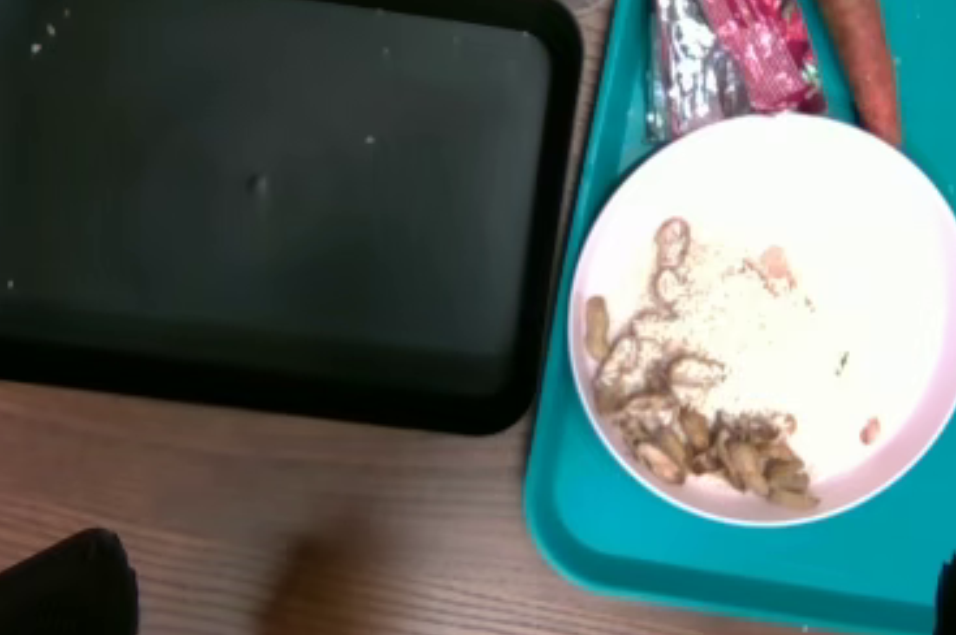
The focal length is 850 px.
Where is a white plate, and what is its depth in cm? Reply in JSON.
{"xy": [787, 183], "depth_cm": 38.3}
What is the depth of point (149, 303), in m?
0.38
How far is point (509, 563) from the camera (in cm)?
40.3
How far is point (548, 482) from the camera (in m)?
0.40
